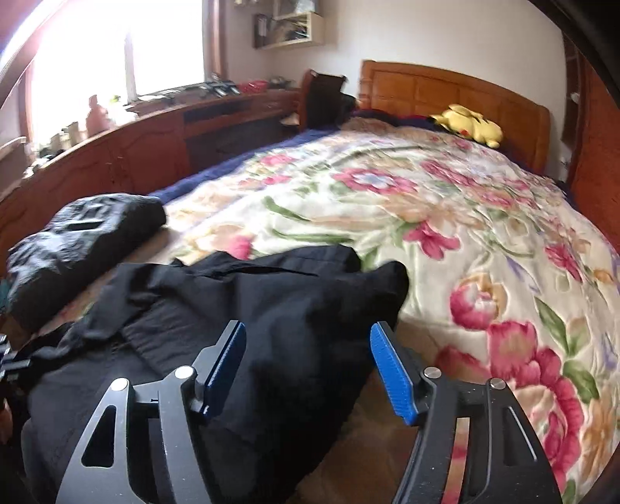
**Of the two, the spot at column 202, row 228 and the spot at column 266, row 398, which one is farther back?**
The spot at column 202, row 228.

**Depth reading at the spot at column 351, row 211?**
0.420 m.

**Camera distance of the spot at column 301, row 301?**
0.160 m.

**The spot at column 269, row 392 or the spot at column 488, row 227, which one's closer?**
The spot at column 269, row 392.

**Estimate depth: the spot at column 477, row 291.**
0.266 m.

